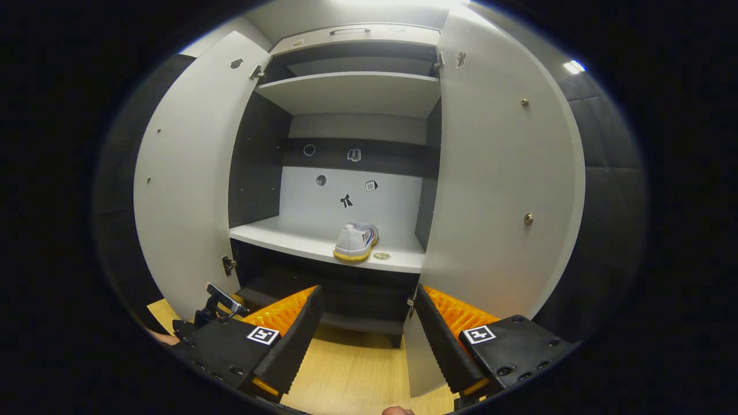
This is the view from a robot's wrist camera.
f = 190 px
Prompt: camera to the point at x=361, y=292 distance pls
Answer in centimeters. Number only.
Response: 50.5

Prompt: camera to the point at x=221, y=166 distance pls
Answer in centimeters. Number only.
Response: 30.4

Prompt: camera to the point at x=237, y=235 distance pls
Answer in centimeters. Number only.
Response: 36.6

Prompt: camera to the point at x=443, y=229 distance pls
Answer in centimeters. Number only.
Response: 26.7

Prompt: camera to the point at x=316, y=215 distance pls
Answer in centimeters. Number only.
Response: 62.7

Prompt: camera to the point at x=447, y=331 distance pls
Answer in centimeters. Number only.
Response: 7.2

